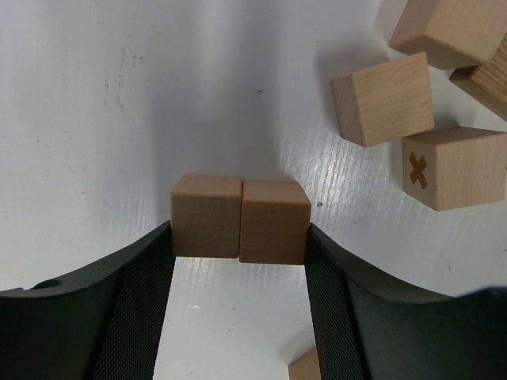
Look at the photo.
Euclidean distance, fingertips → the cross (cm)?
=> 8.8 cm
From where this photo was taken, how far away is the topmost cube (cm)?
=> 11.4 cm
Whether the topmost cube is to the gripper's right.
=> yep
